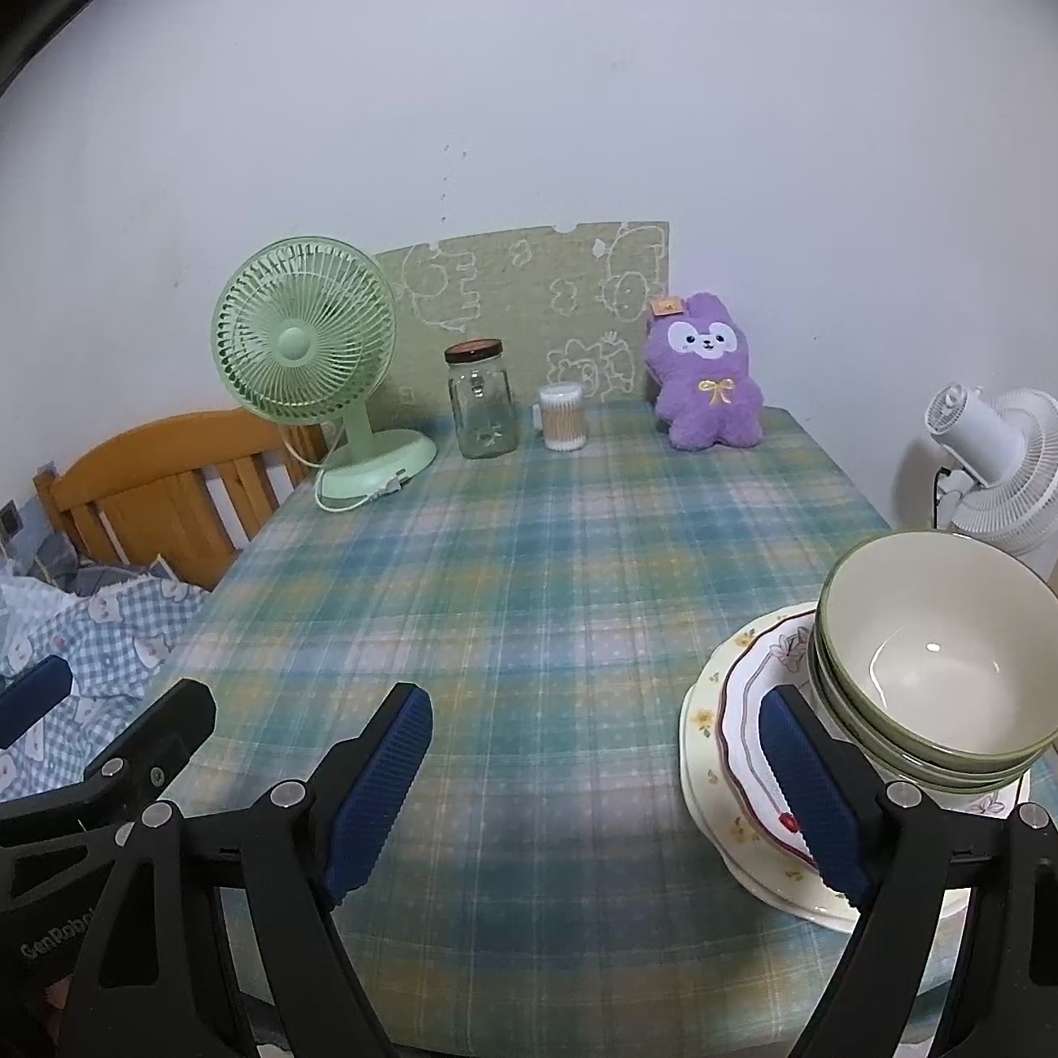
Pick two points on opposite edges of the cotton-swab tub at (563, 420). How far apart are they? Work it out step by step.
Physical size: about 8.4 cm
Opposite edges: (557, 383), (565, 451)
Size in the image = sqrt((565 - 557)^2 + (451 - 383)^2) = 68 px
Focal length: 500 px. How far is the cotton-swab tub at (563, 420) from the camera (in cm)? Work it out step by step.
Distance = focal length * physical size / size in the image = 500 * 8.4 / 68 = 61.8 cm
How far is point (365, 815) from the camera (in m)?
0.073
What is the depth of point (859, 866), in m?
0.060
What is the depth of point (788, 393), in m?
0.704
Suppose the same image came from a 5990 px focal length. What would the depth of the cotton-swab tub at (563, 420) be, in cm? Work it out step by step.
Distance = focal length * physical size / size in the image = 5990 * 8.4 / 68 = 739.9 cm
